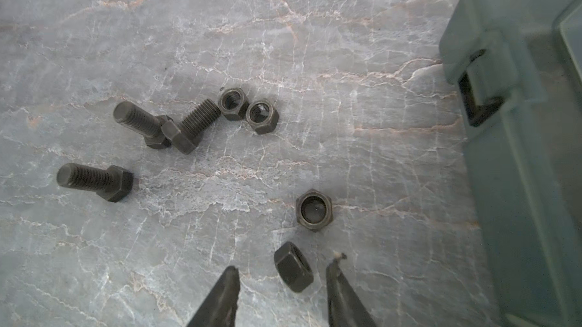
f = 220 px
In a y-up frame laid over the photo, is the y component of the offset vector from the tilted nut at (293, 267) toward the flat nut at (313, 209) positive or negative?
positive
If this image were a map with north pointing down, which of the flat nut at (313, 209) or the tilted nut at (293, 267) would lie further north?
the tilted nut
